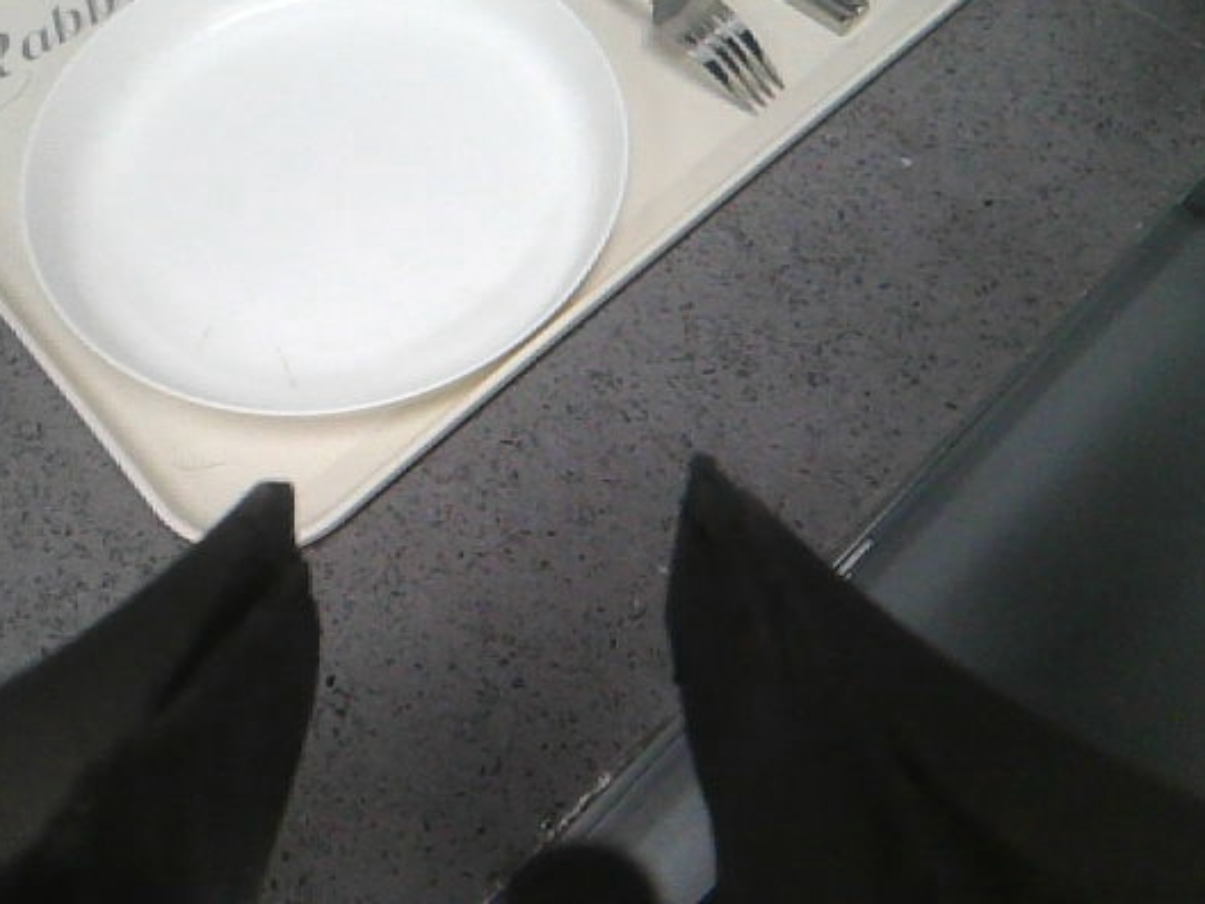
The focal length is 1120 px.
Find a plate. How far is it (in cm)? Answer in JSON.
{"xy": [325, 172], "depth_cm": 35.7}
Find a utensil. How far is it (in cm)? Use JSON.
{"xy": [699, 26], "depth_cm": 36.2}
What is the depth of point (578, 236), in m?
0.333
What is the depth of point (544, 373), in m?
0.322
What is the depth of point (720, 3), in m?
0.366
